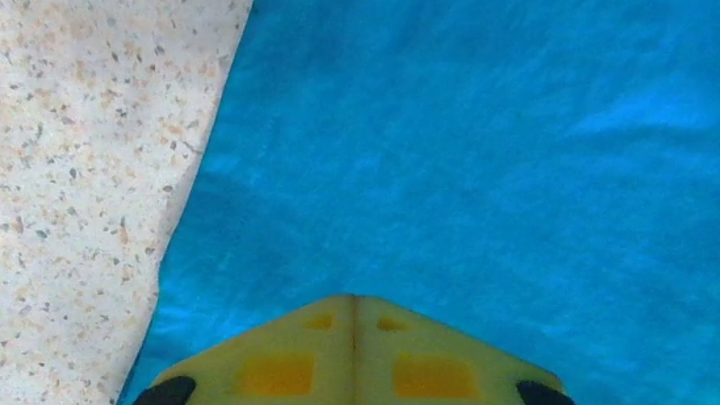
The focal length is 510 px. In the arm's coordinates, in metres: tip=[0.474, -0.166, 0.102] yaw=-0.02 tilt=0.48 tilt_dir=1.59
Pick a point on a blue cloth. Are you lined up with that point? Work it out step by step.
Blue cloth: at (492, 124)
Going straight down, the gripper lands at: (360, 240)
Gap right in the image: about 0.043 m
Gap up in the image: about 0.040 m
Image right, in the arm's axes = (cos(yaw), sin(yaw)) = (cos(-0.02), sin(-0.02)) = (1.000, -0.020)
Image up, in the arm's axes = (-sin(yaw), cos(yaw)) = (0.020, 1.000)
Move = gap right * image right + gap up * image up = 0.043 * (1.000, -0.020) + 0.040 * (0.020, 1.000) = (0.044, 0.039) m
Goal = tip + move = (0.474, -0.166) + (0.044, 0.039) = (0.518, -0.127) m
Length of the move = sqrt(0.044^2 + 0.039^2) = 0.059 m
Lined up (within 0.02 m)? 0.059 >= 0.02, so no
